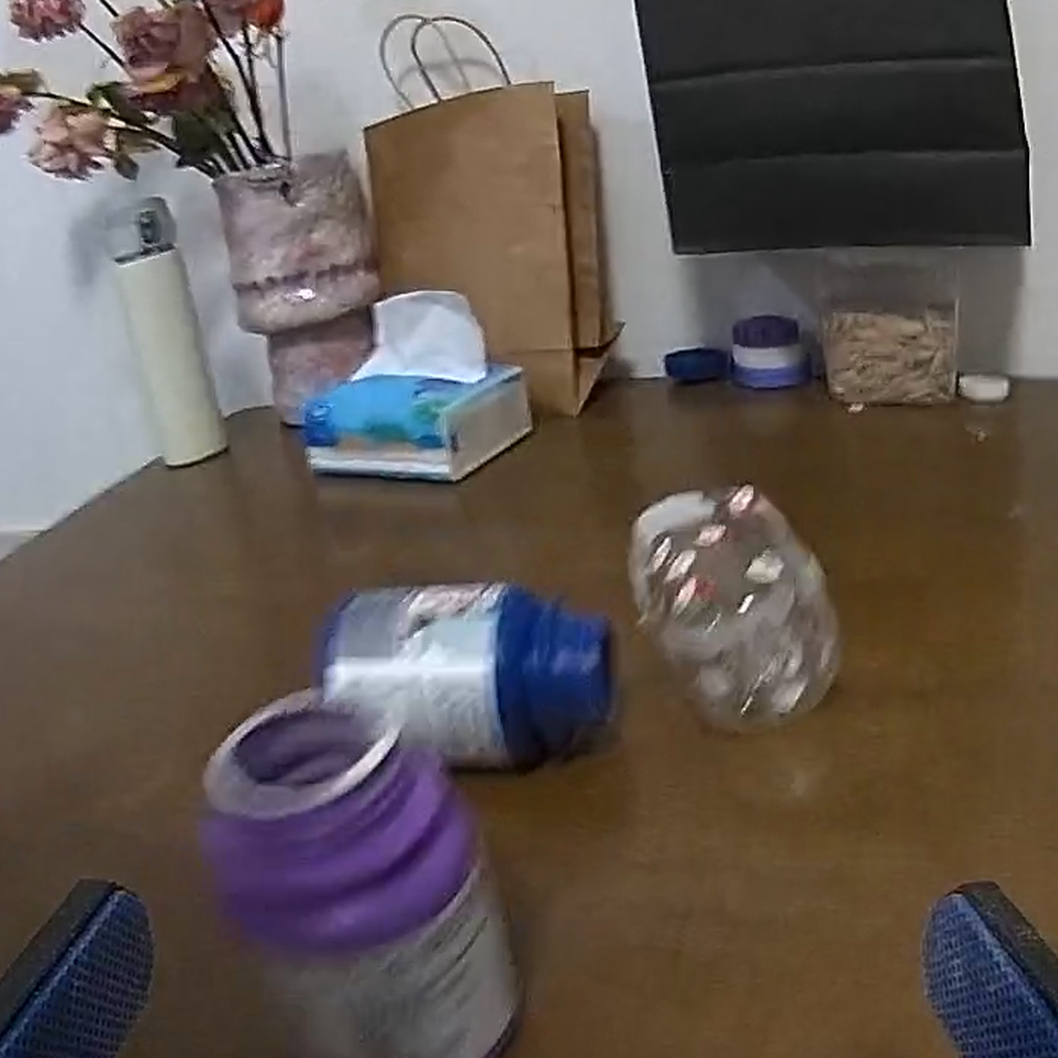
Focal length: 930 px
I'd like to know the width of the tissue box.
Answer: 70 millimetres
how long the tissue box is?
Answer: 164 millimetres
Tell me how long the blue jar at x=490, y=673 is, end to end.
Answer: 101 millimetres
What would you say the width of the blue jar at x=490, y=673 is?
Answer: 63 millimetres
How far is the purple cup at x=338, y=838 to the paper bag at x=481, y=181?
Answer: 624 millimetres
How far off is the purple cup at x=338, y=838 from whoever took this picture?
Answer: 188 millimetres
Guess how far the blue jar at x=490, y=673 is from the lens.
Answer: 303 millimetres
